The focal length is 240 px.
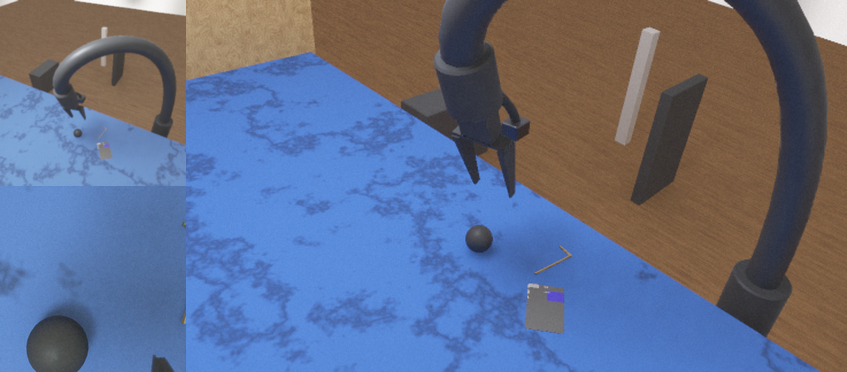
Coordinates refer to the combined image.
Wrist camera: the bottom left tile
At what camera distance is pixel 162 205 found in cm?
18.9

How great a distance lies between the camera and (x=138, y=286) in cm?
19.0

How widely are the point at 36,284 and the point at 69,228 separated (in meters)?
0.050

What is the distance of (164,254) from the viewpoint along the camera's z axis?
19.1 cm

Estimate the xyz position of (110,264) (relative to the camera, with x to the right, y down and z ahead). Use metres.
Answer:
(0.014, -0.011, 0.187)

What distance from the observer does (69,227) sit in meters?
0.182

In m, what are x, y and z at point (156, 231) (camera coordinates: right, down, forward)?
(0.050, -0.038, 0.189)

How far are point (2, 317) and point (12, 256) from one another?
4.8cm

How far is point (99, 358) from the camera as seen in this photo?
190 millimetres

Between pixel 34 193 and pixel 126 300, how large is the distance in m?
0.110

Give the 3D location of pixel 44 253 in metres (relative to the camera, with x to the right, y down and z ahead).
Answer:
(-0.037, -0.020, 0.181)

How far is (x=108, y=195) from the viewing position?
184mm

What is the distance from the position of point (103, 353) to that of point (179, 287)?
0.263ft

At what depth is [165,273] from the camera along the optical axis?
19.2 centimetres

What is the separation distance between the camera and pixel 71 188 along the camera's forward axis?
0.181 metres

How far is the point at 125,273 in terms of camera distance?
0.188m
